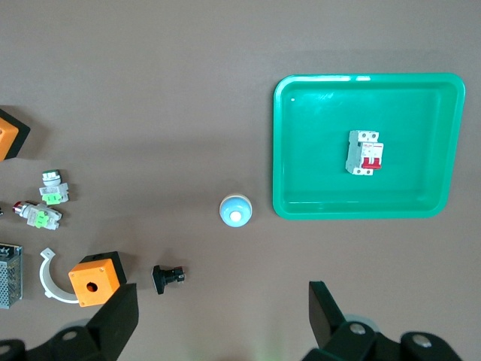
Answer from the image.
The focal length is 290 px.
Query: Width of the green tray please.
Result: roughly 13.2 in
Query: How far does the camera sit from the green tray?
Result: 21.2 in or so.
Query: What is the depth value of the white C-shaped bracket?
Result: Roughly 24.3 in.
